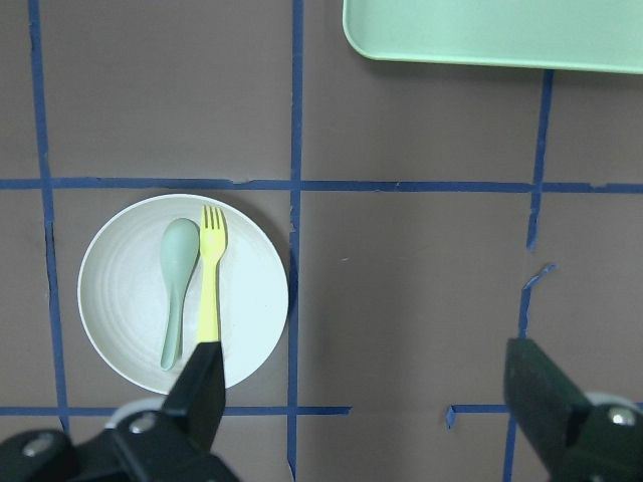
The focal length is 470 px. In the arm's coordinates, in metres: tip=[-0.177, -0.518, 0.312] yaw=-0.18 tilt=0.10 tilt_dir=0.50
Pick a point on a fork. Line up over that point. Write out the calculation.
Fork: at (213, 236)
Going straight down, the gripper lands at: (324, 234)
Gap right in the image ~ -0.105 m
Gap up in the image ~ 0.002 m
Image right, in the arm's axes = (cos(yaw), sin(yaw)) = (cos(-0.18), sin(-0.18)) = (0.984, -0.179)
Image up, in the arm's axes = (-sin(yaw), cos(yaw)) = (0.179, 0.984)
Move = gap right * image right + gap up * image up = -0.105 * (0.984, -0.179) + 0.002 * (0.179, 0.984) = (-0.103, 0.021) m
Goal = tip + move = (-0.177, -0.518) + (-0.103, 0.021) = (-0.280, -0.497) m
Length of the move = sqrt((-0.103)**2 + 0.021**2) = 0.105 m
Lined up before moving (within 0.02 m)? 0.105 >= 0.02, so no
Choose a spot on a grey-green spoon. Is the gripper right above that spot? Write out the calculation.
Grey-green spoon: at (179, 243)
Going straight down, the gripper lands at: (324, 234)
Gap right in the image ~ -0.137 m
Gap up in the image ~ -0.004 m
Image right, in the arm's axes = (cos(yaw), sin(yaw)) = (cos(-0.18), sin(-0.18)) = (0.984, -0.179)
Image up, in the arm's axes = (-sin(yaw), cos(yaw)) = (0.179, 0.984)
Move = gap right * image right + gap up * image up = -0.137 * (0.984, -0.179) + (-0.004) * (0.179, 0.984) = (-0.136, 0.021) m
Goal = tip + move = (-0.177, -0.518) + (-0.136, 0.021) = (-0.313, -0.497) m
Length of the move = sqrt((-0.136)**2 + 0.021**2) = 0.138 m
Lined up (within 0.02 m)? 0.138 >= 0.02, so no
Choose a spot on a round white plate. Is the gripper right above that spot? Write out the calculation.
Round white plate: at (122, 288)
Going straight down, the gripper lands at: (324, 234)
Gap right in the image ~ -0.198 m
Gap up in the image ~ -0.049 m
Image right, in the arm's axes = (cos(yaw), sin(yaw)) = (cos(-0.18), sin(-0.18)) = (0.984, -0.179)
Image up, in the arm's axes = (-sin(yaw), cos(yaw)) = (0.179, 0.984)
Move = gap right * image right + gap up * image up = -0.198 * (0.984, -0.179) + (-0.049) * (0.179, 0.984) = (-0.204, -0.013) m
Goal = tip + move = (-0.177, -0.518) + (-0.204, -0.013) = (-0.381, -0.531) m
Length of the move = sqrt((-0.204)**2 + (-0.013)**2) = 0.204 m
Lined up (within 0.02 m)? 0.204 >= 0.02, so no
